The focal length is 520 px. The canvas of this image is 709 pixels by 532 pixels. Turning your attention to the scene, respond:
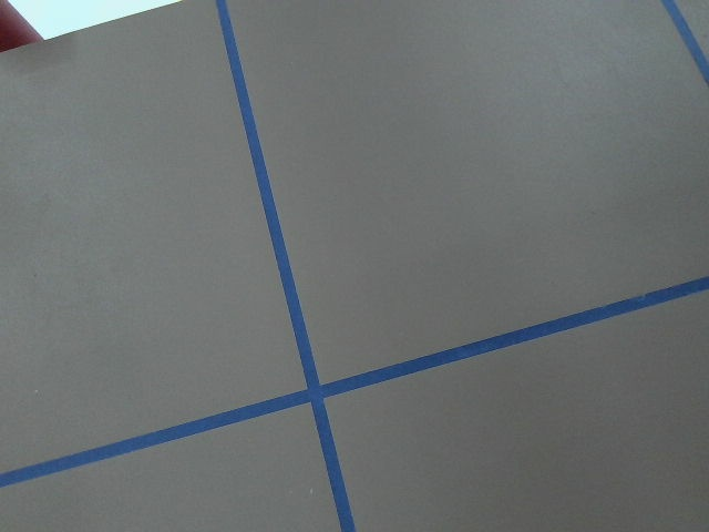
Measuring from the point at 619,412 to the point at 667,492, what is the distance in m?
0.06

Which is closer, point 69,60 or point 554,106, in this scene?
point 554,106

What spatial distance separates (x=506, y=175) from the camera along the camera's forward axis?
0.44 metres

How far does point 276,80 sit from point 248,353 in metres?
0.25

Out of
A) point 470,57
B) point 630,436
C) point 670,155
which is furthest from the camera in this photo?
point 470,57

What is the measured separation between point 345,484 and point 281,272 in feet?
0.57

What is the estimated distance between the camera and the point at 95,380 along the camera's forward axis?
1.371ft

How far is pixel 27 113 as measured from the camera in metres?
0.49

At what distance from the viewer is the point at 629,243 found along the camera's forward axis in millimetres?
417

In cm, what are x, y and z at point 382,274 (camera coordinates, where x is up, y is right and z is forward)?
(-0.4, 2.3, 42.4)

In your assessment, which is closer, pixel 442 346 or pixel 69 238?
pixel 442 346

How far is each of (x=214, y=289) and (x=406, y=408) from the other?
0.18m

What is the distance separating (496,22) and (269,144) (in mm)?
240

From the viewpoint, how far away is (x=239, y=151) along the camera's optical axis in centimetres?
46.1

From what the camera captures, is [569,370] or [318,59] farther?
[318,59]

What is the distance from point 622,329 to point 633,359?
0.078ft

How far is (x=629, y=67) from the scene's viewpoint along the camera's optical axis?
0.46 meters

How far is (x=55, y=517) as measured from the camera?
1.290 feet

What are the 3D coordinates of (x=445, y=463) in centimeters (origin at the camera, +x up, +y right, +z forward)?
(-14.5, 6.8, 38.4)

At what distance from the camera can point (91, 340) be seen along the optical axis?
42.7cm

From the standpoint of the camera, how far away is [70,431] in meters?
0.41

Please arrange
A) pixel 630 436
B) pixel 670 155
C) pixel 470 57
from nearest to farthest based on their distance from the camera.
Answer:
pixel 630 436 → pixel 670 155 → pixel 470 57

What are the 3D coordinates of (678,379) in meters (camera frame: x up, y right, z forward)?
(-0.083, 0.244, 0.387)
